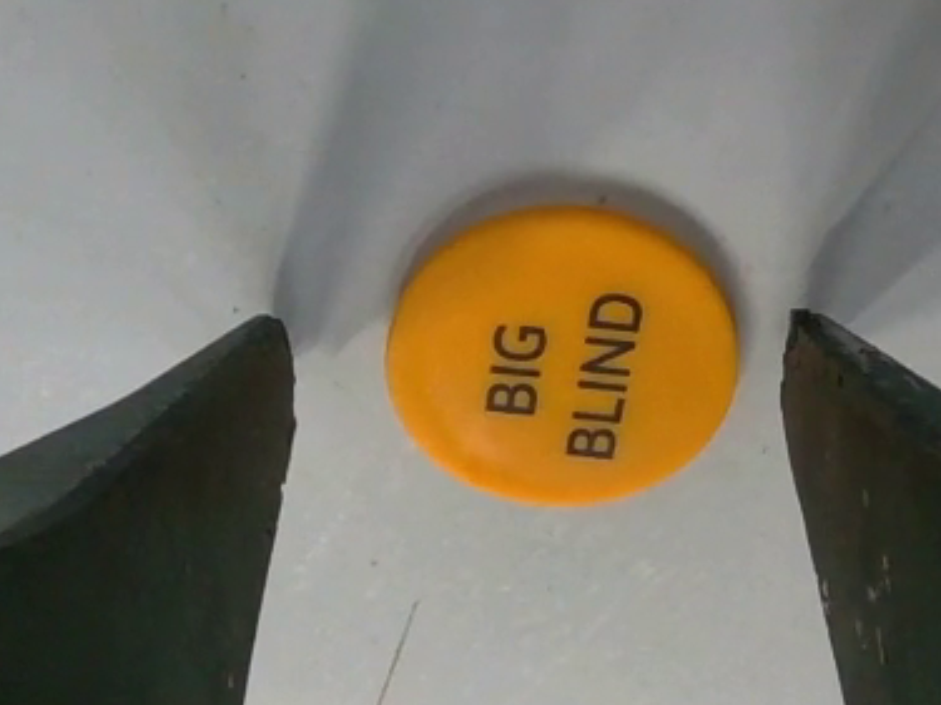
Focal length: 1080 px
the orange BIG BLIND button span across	48 millimeters
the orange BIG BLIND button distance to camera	147 millimeters
